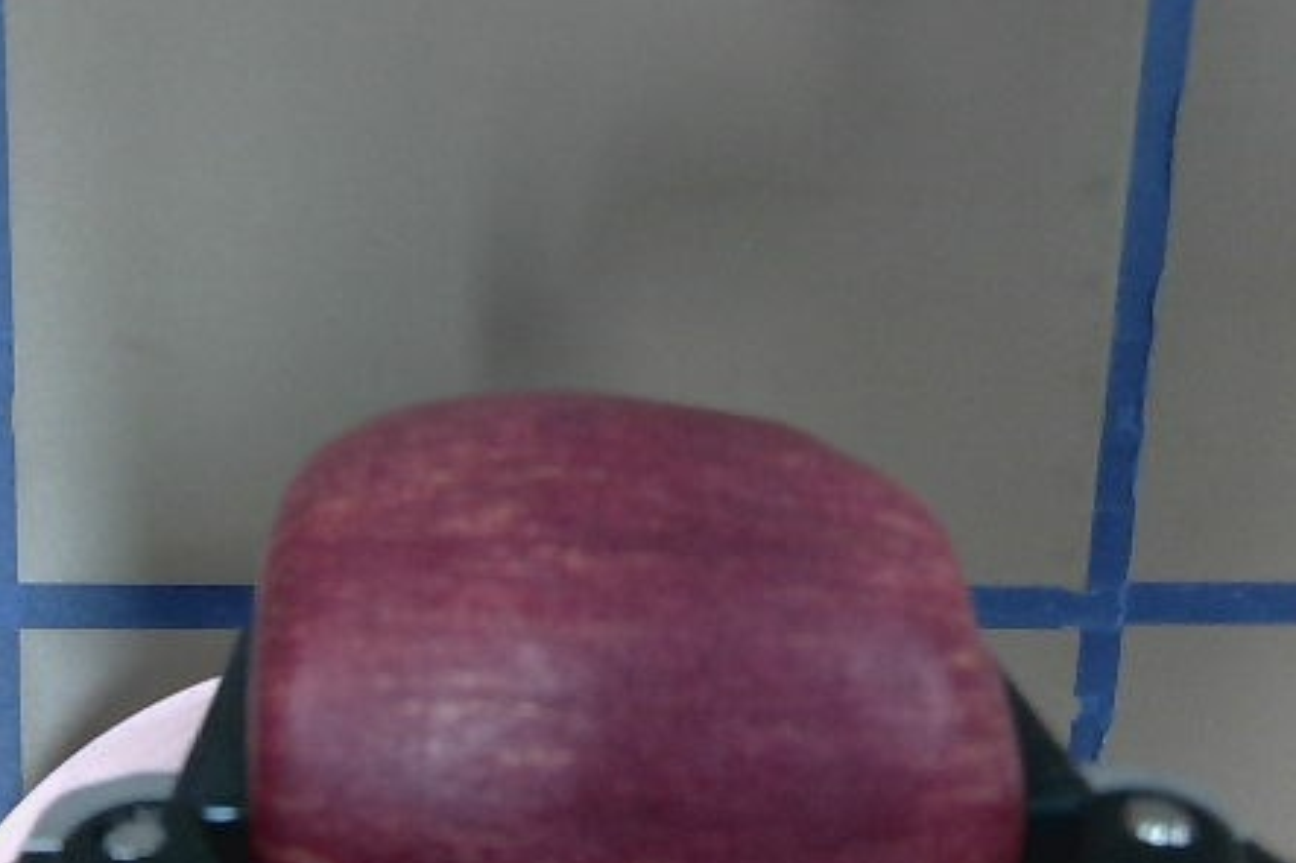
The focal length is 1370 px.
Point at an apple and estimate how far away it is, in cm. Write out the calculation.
Position in the image: (636, 776)
Endpoints: (250, 732), (1013, 732)
Apparent size = 1013 − 250 = 763 px
True size ≈ 6.6 cm
Depth = focal length × true size ÷ apparent size = 1370 × 6.6 ÷ 763 = 11.9 cm
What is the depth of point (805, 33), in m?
0.280
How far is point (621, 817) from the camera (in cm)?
10.8
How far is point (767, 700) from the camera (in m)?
0.112
